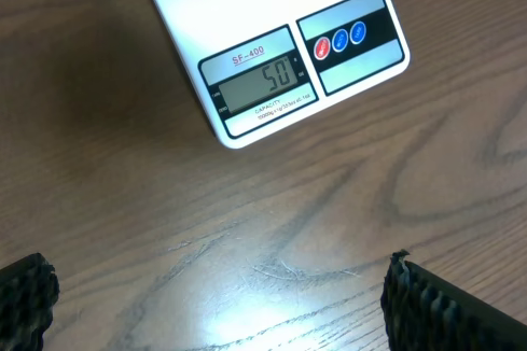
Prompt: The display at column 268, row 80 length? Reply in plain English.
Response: Around 2.0 inches long.

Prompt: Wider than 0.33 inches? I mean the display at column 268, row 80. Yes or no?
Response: Yes

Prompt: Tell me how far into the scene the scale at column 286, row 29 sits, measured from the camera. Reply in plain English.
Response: Around 9.1 inches.

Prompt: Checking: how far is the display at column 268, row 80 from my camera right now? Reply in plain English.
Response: It's roughly 9.1 inches from the lens.

